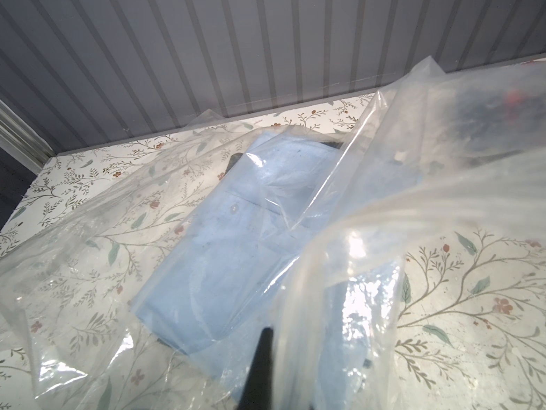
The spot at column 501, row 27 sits 43 centimeters from the camera.
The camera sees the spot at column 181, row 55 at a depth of 41 centimeters.
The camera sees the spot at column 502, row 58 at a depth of 48 centimeters.
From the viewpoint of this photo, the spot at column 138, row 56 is 41 centimeters away.
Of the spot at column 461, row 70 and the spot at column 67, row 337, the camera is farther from the spot at column 461, row 70.
